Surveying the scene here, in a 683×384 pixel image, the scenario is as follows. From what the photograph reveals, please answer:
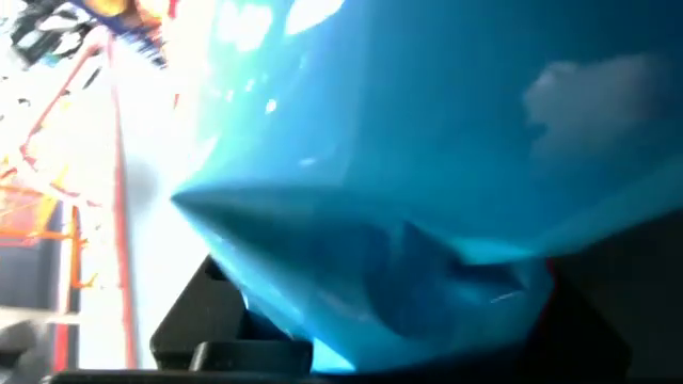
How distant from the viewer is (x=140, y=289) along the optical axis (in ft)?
0.837

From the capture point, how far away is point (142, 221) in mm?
298

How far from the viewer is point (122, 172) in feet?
1.222

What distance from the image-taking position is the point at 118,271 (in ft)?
0.927

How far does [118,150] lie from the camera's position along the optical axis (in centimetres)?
40.1

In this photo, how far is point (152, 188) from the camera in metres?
0.316
